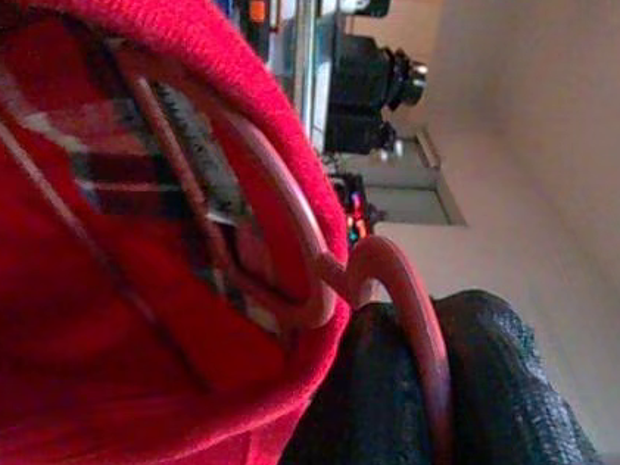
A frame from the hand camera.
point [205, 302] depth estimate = 15 cm
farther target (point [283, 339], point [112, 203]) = point [112, 203]
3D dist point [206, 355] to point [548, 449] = 11 cm
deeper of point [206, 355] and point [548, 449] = point [206, 355]
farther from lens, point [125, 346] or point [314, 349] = point [125, 346]
